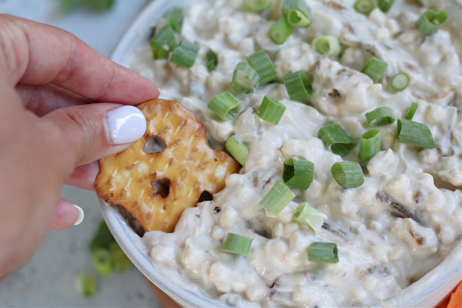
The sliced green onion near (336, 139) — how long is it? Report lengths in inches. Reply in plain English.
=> My estimate is 0.6 inches.
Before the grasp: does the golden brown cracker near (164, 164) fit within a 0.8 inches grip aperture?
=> No
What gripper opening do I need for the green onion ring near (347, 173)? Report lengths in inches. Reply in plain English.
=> Somewhere near 0.4 inches.
